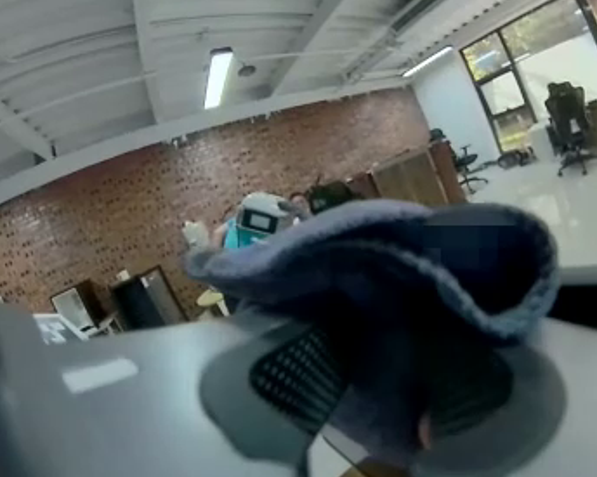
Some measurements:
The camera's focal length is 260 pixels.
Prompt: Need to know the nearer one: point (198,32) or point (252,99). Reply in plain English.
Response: Of point (198,32) and point (252,99), the one in front from the camera's view is point (198,32).

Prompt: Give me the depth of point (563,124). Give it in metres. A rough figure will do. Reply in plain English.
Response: Point (563,124) has a depth from the camera of 1.7 m.

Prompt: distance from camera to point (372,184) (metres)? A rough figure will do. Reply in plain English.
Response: Along the camera's viewing axis, point (372,184) is 2.8 m out.

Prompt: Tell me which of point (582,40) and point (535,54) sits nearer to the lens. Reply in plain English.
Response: Measured from the camera, the closer of point (582,40) and point (535,54) is point (582,40).

